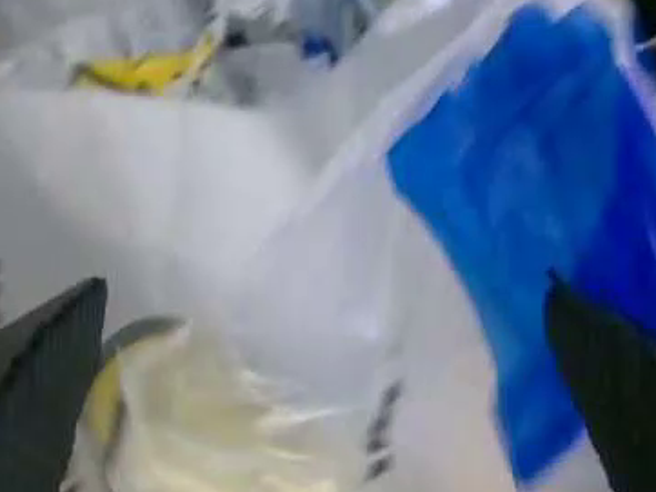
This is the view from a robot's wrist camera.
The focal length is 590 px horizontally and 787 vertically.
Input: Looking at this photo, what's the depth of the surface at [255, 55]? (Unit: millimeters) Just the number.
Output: 692
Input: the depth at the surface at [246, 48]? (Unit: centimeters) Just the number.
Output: 69.7
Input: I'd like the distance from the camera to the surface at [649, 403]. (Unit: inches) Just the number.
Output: 3.8
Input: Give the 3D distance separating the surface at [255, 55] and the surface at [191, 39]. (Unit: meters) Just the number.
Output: 0.097
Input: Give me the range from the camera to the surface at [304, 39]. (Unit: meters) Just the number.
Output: 0.779
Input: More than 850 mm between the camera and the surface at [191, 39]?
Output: no
